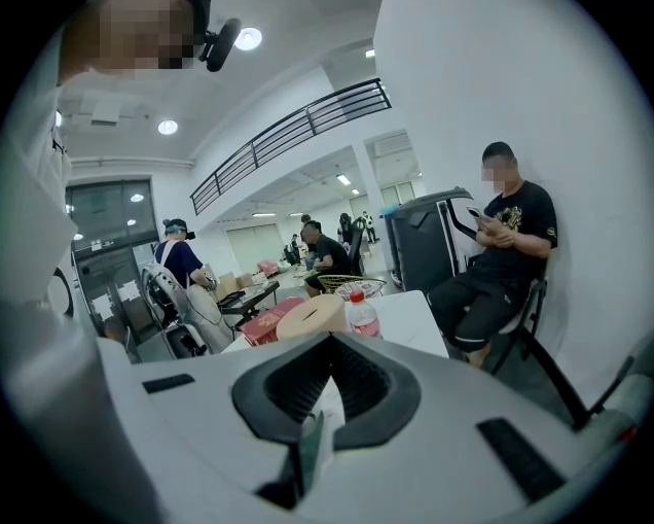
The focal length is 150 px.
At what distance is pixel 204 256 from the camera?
170.95 inches

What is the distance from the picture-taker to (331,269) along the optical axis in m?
1.64

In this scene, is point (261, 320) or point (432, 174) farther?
point (432, 174)

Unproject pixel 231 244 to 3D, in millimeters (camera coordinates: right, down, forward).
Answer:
(-3605, -648, 5359)

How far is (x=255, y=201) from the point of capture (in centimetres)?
387.3

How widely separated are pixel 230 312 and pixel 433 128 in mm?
2775

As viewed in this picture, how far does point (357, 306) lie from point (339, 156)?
351.0cm

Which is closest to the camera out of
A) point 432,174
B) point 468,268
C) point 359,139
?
point 468,268

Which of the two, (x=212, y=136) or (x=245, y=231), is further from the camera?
(x=245, y=231)

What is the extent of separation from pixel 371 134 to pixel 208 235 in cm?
553.2

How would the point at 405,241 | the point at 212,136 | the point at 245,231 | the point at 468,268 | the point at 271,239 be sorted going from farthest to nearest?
the point at 271,239
the point at 245,231
the point at 212,136
the point at 405,241
the point at 468,268

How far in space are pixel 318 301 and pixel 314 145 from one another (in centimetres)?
305.6

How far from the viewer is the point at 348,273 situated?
1.70 m

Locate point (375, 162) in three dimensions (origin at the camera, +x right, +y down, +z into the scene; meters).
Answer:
(1.247, -2.555, 3.467)

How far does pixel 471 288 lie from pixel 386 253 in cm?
206.6

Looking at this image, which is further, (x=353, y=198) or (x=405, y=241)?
(x=353, y=198)

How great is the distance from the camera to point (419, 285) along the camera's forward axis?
1128mm

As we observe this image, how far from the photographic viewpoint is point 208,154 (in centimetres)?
345.1

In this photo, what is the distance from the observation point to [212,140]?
3265 millimetres

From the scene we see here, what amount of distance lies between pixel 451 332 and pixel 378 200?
227.3 cm

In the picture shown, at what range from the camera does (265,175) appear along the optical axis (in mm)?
2959

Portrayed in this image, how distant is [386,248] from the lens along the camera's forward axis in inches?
103.34

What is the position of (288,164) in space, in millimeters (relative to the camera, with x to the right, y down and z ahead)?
(-774, -1942, 2743)
